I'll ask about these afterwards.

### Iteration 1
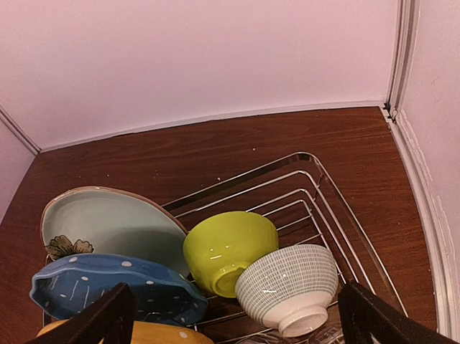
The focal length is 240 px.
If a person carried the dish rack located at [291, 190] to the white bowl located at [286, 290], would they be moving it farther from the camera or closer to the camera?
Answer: closer

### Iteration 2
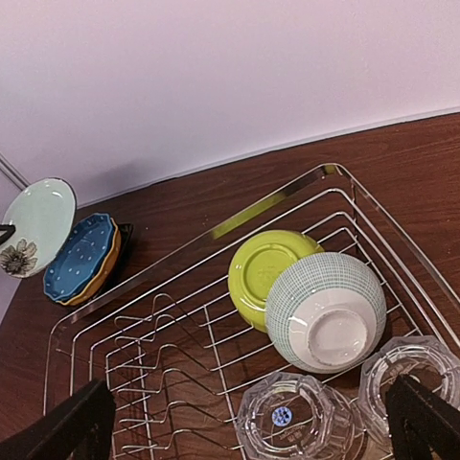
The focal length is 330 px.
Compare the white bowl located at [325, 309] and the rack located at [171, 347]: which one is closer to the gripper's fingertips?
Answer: white bowl
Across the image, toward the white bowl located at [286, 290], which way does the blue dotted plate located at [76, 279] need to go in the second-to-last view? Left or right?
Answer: right
